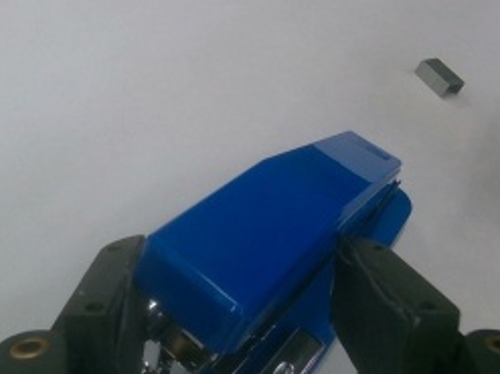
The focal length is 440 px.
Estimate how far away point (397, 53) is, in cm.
26.1
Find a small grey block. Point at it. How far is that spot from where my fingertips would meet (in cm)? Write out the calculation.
Where the fingertips would meet: pixel (236, 271), depth: about 11.4 cm
Small grey block: pixel (438, 77), depth: about 24.0 cm
Forward = object depth - fingertip depth = 24.0 - 11.4 = 12.6 cm
Right of the fingertips: about 12.2 cm
Down from the fingertips: about -9.8 cm
Straight-line distance = sqrt(forward^2 + right^2 + down^2) = sqrt(12.6^2 + 12.2^2 + (-9.8)^2) = 20.1 cm
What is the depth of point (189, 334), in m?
0.080
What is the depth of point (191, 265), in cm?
7.7
